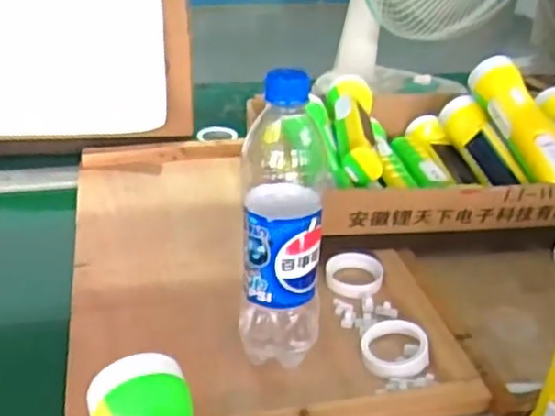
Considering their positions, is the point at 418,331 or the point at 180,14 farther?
the point at 180,14

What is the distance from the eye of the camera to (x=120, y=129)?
81.5 centimetres

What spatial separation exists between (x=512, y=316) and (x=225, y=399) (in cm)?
26.1

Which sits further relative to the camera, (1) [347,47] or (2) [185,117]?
(1) [347,47]

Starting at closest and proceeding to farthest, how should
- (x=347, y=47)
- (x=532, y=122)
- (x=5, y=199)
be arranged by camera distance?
(x=532, y=122) < (x=5, y=199) < (x=347, y=47)

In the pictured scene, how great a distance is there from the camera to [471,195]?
0.63 meters

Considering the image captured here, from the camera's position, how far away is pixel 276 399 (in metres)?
0.51

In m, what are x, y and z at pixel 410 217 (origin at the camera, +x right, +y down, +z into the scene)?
(0.126, 0.009, 0.636)

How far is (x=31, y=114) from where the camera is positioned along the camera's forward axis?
812 mm

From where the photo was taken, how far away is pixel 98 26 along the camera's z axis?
787 millimetres

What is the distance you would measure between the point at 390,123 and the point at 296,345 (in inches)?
15.63

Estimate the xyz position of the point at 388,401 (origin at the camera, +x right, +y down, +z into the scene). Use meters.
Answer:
(0.081, 0.142, 0.493)

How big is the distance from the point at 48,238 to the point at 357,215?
495 millimetres

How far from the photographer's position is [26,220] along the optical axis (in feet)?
2.97

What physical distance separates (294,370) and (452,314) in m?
0.15

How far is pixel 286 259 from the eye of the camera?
48.1 centimetres

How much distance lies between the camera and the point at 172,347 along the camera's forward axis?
1.842ft

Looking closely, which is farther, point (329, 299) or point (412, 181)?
point (412, 181)

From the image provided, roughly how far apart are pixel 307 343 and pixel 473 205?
0.721 ft

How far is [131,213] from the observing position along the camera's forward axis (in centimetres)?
73.5

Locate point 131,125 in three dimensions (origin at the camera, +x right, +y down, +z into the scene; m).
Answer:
(-0.175, -0.100, 0.815)

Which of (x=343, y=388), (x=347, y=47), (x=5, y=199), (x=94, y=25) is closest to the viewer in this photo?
(x=343, y=388)

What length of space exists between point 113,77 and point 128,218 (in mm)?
189
